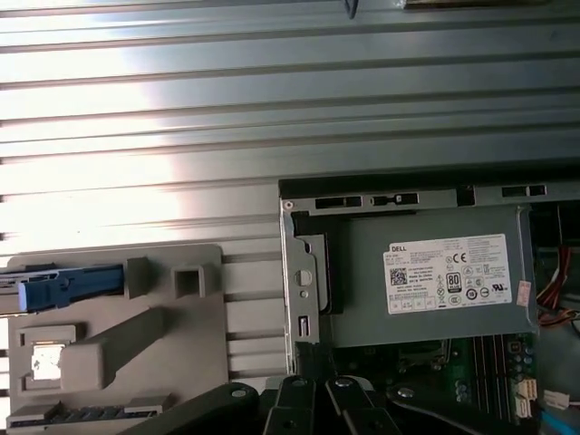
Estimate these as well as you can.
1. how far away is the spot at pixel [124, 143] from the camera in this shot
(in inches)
14.8 in or so.
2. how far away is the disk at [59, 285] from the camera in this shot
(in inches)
9.2 in or so.
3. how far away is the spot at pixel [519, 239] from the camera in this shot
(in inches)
8.6 in or so.
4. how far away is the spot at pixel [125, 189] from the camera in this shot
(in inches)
14.7 in or so.
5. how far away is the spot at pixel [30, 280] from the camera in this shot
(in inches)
8.5 in or so.
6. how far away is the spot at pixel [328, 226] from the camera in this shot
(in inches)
8.1 in or so.
